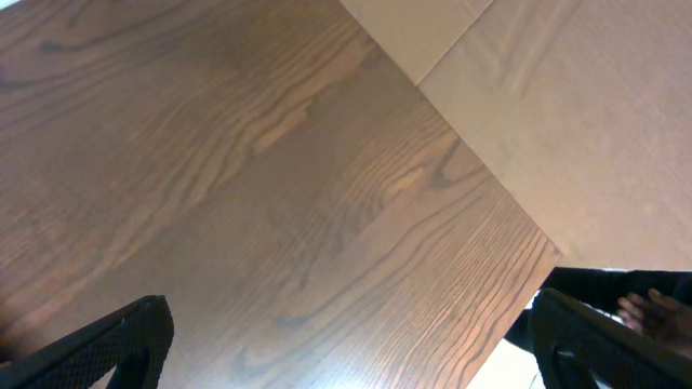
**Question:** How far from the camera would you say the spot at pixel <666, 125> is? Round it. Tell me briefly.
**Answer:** Around 34 centimeters.

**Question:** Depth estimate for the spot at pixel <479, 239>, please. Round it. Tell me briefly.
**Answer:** 56 centimeters, roughly.

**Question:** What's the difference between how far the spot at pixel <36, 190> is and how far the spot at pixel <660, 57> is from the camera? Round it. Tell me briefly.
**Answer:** About 11 centimeters.

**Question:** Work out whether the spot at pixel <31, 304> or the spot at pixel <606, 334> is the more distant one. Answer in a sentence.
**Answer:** The spot at pixel <31, 304> is further away.

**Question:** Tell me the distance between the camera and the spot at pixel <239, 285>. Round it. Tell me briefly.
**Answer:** About 46 centimeters from the camera.

